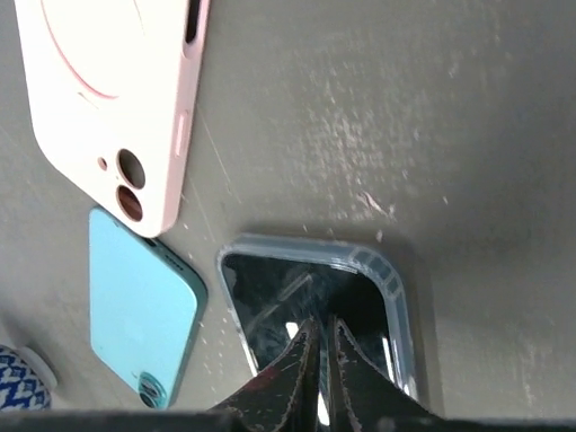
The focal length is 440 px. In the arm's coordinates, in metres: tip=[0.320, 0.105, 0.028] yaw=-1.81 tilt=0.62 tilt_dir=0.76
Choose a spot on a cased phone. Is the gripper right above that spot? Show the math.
Cased phone: pixel (112, 60)
Spot straight below the gripper: (346, 304)
Gap right in the image: about -0.083 m
Gap up in the image: about 0.076 m
Image right, in the arm's axes = (cos(yaw), sin(yaw)) = (cos(-1.81), sin(-1.81)) = (-0.237, -0.972)
Image up, in the arm's axes = (-sin(yaw), cos(yaw)) = (0.972, -0.237)
Move = gap right * image right + gap up * image up = -0.083 * (-0.237, -0.972) + 0.076 * (0.972, -0.237) = (0.094, 0.063) m
Goal = tip + move = (0.320, 0.105) + (0.094, 0.063) = (0.414, 0.168) m
Length of the move = sqrt(0.094^2 + 0.063^2) = 0.113 m
Lined up (within 0.02 m)? 0.113 >= 0.02, so no
